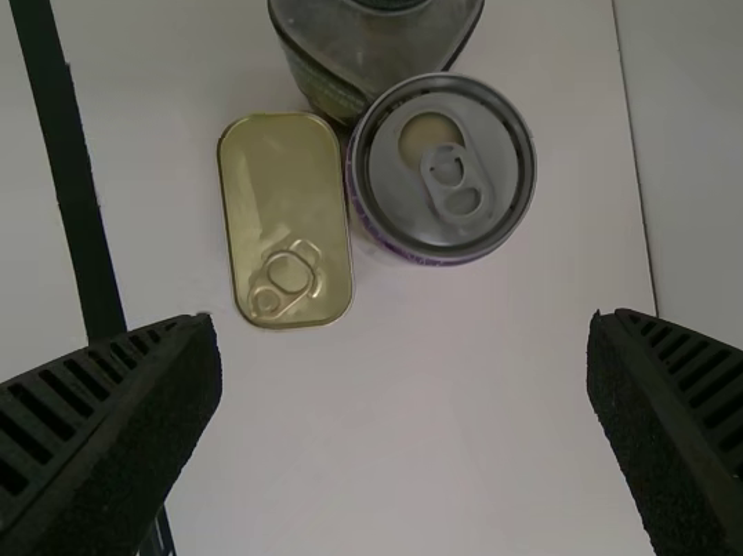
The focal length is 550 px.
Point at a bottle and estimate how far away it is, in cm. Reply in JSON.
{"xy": [380, 43], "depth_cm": 17.1}
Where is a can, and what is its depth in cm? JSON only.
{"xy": [442, 169], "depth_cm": 15.9}
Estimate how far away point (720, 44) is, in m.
0.249
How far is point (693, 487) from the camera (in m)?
0.069
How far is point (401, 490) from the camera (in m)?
0.315
